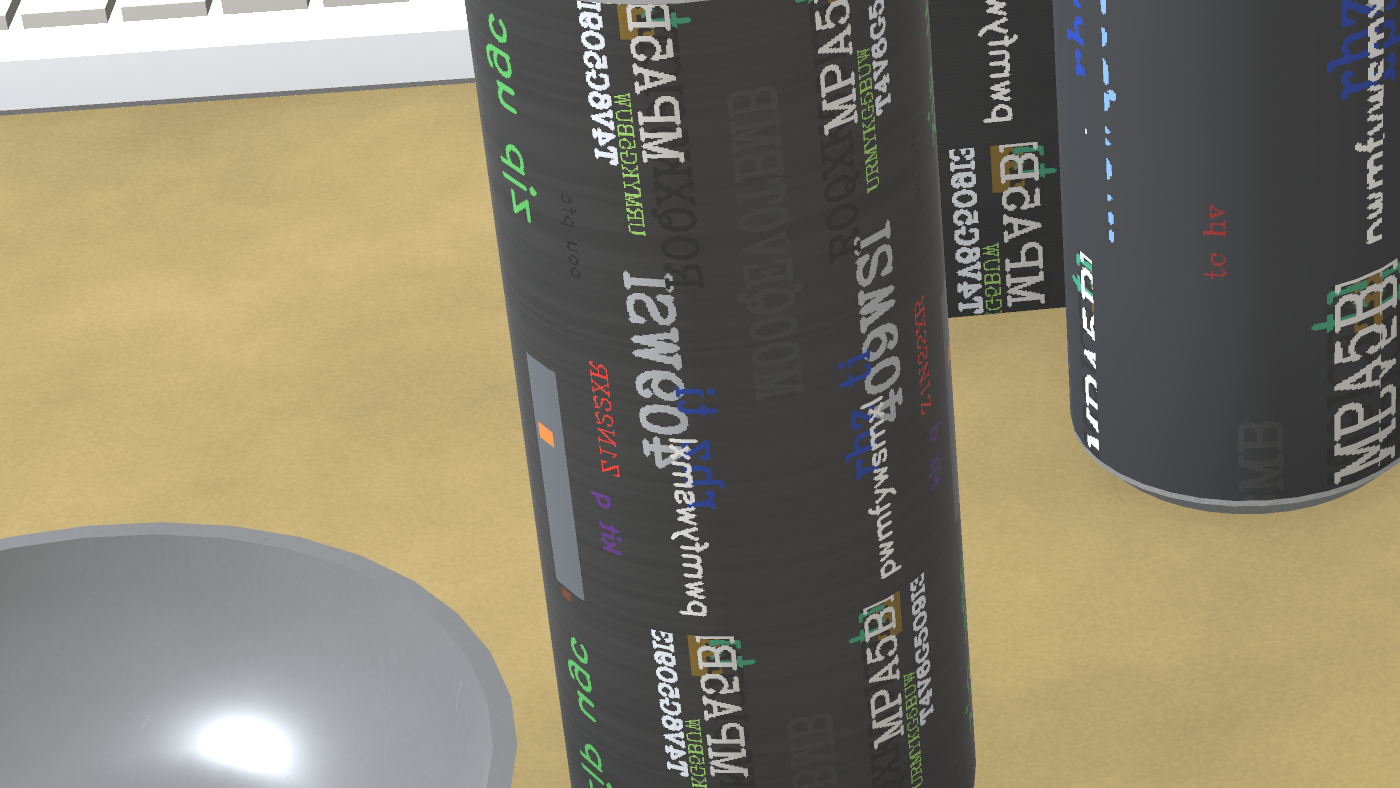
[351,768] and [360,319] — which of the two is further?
[360,319]

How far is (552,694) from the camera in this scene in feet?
1.646

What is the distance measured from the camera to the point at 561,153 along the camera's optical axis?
40.2 cm

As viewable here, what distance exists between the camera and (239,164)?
651 mm

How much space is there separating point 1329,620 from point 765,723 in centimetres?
10.2

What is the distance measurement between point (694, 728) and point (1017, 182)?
0.517ft

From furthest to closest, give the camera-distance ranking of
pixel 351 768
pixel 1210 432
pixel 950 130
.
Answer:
pixel 950 130 → pixel 1210 432 → pixel 351 768

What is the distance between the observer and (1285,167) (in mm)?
490

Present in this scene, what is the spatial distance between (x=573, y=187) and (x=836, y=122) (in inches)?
1.20

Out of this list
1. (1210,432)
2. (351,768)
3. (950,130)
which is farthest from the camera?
(950,130)

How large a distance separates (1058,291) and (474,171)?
0.388 ft

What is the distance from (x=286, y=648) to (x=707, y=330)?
105mm

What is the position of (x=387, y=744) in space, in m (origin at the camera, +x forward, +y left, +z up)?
(0.471, 0.041, -0.046)

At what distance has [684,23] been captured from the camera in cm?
38.8

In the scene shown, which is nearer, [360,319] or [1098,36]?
[1098,36]

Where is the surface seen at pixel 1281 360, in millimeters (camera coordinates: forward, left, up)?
(506, -82, 5)

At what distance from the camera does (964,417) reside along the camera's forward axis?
55.4 cm

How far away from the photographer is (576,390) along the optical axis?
419 millimetres

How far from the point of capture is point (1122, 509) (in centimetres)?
52.9

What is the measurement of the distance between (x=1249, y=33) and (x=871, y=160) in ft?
0.311

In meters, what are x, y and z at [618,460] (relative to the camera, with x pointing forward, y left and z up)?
(0.421, 0.010, -0.008)

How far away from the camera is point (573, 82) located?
1.298ft
